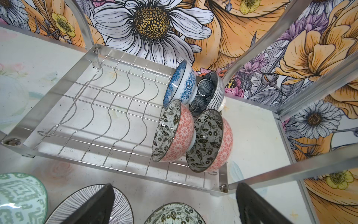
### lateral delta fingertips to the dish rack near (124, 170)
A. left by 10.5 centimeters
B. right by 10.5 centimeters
A.

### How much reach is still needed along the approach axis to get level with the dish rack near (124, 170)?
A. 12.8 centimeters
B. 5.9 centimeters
A.

